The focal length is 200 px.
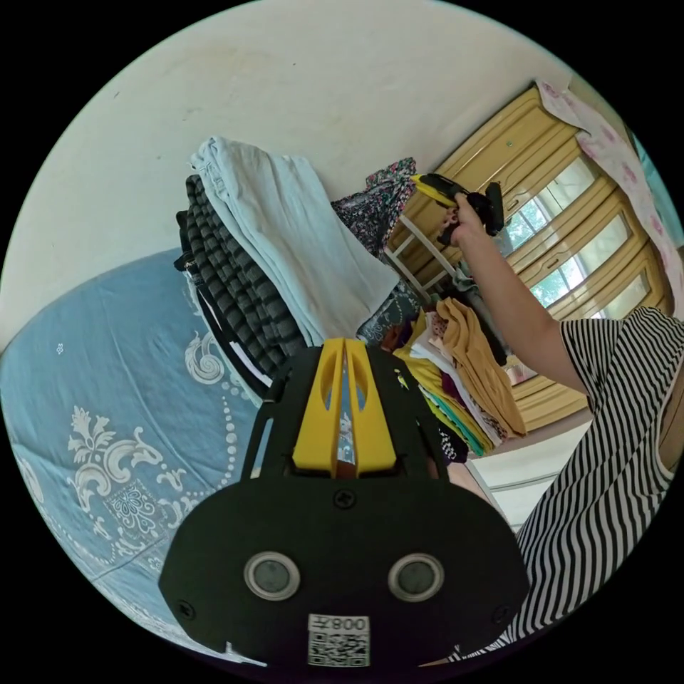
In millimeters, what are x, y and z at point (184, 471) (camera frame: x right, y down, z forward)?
(-299, 231, 258)

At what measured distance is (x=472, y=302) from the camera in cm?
71.0

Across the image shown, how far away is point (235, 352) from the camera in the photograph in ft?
1.122

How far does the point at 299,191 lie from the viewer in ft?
1.062

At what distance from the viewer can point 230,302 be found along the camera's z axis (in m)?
0.273

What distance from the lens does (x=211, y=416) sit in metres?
0.334

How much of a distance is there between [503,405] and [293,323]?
557mm

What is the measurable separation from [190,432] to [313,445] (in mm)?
390

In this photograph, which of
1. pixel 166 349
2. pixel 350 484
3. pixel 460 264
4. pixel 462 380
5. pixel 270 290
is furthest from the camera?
pixel 460 264

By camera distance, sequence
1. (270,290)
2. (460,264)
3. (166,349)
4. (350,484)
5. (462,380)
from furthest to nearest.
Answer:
1. (460,264)
2. (462,380)
3. (166,349)
4. (270,290)
5. (350,484)

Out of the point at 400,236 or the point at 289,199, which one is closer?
the point at 289,199

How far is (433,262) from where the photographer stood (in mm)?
1077

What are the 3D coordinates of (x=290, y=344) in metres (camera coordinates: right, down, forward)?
(-0.073, -0.004, 0.269)

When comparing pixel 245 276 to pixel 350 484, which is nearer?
pixel 350 484

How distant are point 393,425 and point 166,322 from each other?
50.6 centimetres

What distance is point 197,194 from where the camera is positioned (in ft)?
0.743

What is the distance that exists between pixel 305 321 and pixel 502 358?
35.00 inches

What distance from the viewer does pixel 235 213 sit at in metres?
0.215

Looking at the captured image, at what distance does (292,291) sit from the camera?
24.9cm

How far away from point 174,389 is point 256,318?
0.251 meters

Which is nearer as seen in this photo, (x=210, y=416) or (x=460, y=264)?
(x=210, y=416)

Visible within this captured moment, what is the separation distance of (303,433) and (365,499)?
0.033 m

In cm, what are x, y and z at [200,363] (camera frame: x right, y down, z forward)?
(-30.5, 3.5, 36.2)
